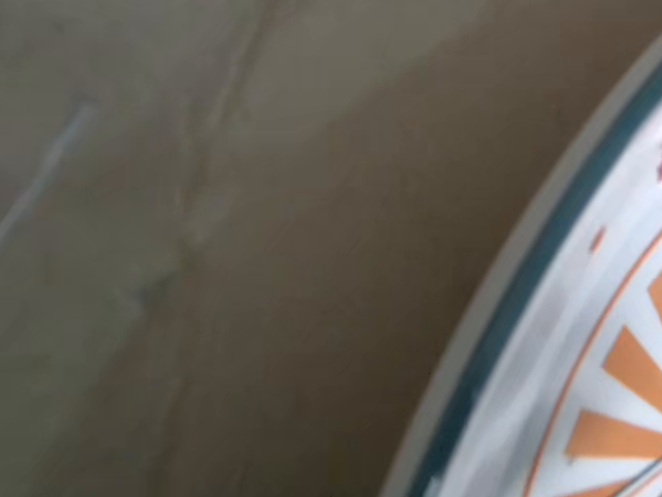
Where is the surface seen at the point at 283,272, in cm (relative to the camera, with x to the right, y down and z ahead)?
(-0.5, 0.2, 8.9)

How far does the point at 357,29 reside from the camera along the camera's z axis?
83mm

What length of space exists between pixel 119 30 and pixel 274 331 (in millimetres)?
36

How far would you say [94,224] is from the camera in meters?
0.080

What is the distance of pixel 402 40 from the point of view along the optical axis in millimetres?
85

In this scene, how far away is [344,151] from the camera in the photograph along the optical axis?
0.285 feet

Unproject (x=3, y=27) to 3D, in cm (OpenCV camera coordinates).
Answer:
(-2.7, -1.9, 7.2)

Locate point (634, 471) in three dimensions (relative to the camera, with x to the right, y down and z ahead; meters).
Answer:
(0.054, 0.038, 0.118)

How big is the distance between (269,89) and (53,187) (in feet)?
0.072

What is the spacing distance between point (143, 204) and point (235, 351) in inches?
0.78

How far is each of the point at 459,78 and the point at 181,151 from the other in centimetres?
3.4

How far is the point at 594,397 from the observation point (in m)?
0.106

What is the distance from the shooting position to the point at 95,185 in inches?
3.11

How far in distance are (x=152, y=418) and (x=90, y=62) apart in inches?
1.47

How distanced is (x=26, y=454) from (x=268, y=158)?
3.6cm

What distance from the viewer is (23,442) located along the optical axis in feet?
0.279

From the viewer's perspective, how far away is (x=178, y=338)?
0.087 m

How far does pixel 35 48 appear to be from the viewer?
0.073m
